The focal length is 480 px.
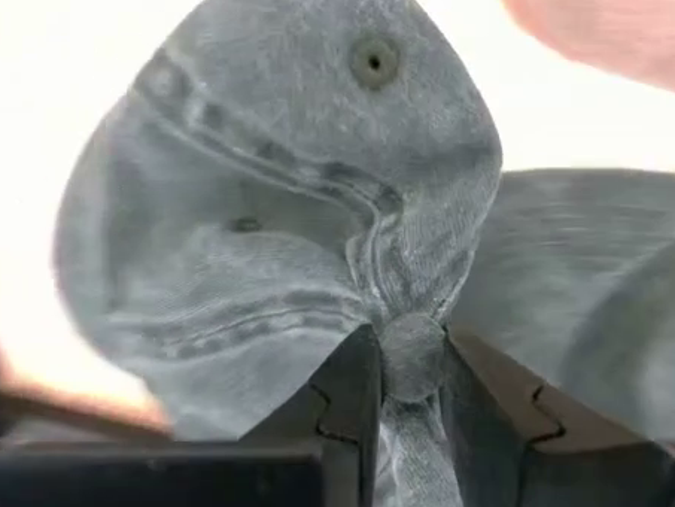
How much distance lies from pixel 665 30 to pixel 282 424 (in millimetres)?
193

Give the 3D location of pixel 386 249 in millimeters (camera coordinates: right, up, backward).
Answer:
(11, 1, -108)

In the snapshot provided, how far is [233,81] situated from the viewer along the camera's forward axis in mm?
129

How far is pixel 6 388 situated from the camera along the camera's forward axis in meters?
0.30

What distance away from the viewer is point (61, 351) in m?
0.29

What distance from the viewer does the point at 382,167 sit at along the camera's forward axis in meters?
0.12

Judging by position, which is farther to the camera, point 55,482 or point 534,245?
point 534,245

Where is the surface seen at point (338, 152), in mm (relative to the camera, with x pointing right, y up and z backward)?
(1, 25, -122)

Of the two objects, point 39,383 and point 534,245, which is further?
point 39,383

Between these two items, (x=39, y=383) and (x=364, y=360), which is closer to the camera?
(x=364, y=360)

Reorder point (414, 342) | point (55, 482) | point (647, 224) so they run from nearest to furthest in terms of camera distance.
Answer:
point (55, 482) < point (414, 342) < point (647, 224)

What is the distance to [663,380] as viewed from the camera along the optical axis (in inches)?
6.58

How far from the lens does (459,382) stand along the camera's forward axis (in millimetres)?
83

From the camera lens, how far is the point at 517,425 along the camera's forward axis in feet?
0.20

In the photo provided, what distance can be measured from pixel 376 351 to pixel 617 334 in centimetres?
12.8

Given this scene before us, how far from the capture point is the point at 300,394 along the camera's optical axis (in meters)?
0.07

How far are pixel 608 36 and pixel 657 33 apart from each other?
1.7 centimetres

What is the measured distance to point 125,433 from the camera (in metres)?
0.29

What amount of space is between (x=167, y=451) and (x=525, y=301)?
0.17m

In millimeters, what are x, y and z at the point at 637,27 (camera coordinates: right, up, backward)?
(109, 82, -170)

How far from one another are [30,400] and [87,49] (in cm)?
21.2

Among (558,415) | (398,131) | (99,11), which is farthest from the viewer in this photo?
(99,11)

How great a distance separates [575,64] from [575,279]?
0.08 meters
